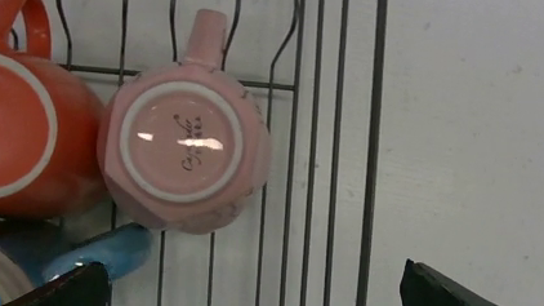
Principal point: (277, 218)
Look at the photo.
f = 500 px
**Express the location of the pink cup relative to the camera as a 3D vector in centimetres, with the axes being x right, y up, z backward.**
(-3.6, 3.2, -19.8)

